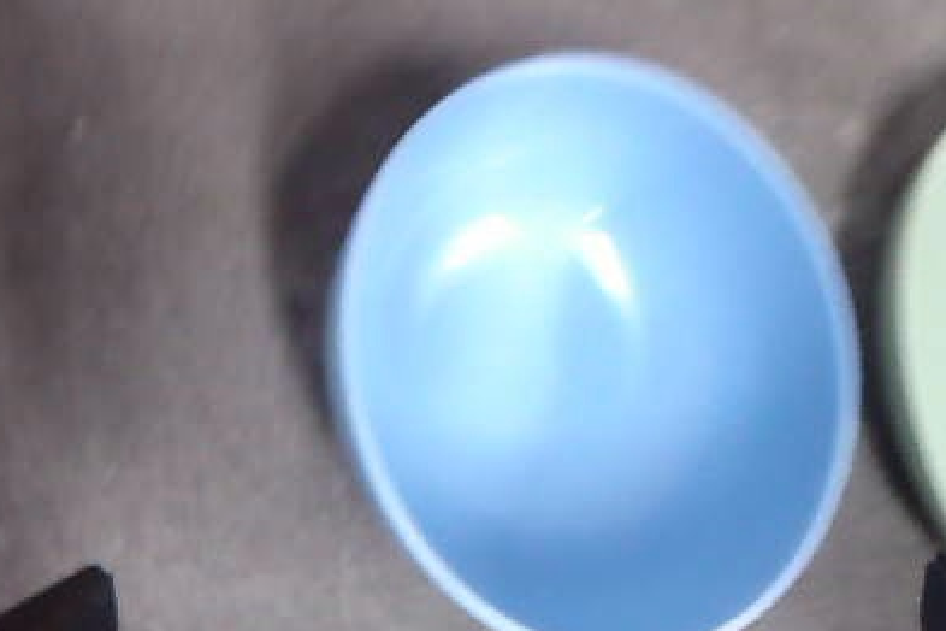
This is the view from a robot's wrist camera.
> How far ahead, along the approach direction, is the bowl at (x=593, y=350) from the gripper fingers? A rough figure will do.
17 cm.
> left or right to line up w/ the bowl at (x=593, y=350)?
Right.
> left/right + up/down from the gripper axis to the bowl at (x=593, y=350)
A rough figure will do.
2 cm right / 4 cm down.
